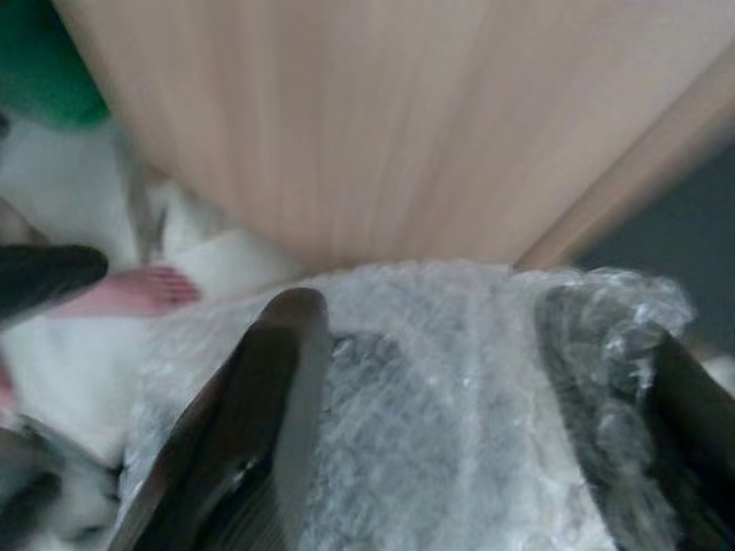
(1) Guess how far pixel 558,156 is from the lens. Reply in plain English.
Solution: The depth is 27.6 centimeters.
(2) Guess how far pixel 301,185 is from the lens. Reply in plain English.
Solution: The depth is 50.6 centimeters.
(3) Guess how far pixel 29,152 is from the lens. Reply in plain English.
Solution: The depth is 82.6 centimeters.
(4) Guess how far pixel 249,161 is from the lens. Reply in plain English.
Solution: The depth is 53.0 centimeters.
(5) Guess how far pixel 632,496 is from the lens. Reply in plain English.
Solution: The depth is 7.1 centimeters.
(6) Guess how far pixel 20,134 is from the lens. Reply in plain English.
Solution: The depth is 83.5 centimeters.
